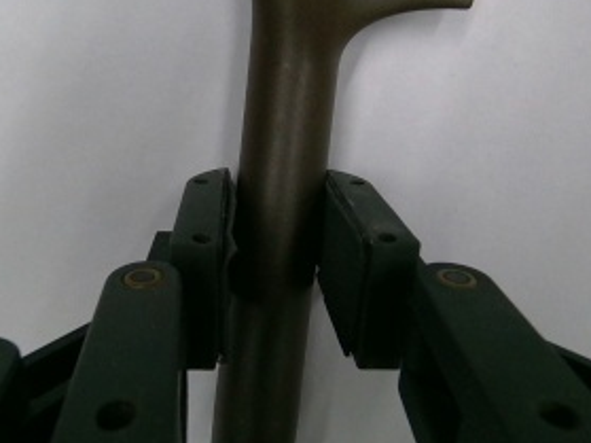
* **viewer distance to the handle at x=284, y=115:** 8.9 cm
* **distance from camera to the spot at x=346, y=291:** 8.2 cm
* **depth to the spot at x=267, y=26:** 8.7 cm
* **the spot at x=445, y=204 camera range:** 11.5 cm
